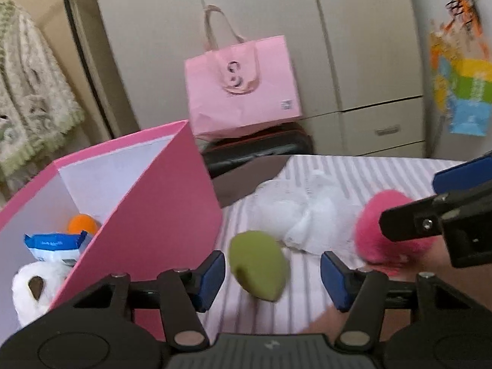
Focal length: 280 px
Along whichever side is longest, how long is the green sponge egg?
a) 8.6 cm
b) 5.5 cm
b) 5.5 cm

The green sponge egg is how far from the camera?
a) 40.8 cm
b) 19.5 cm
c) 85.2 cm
b) 19.5 cm

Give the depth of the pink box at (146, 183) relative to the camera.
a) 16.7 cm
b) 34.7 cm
a) 16.7 cm

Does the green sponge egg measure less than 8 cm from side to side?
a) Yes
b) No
a) Yes

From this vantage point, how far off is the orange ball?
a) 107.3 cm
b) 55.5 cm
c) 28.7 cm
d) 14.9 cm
c) 28.7 cm

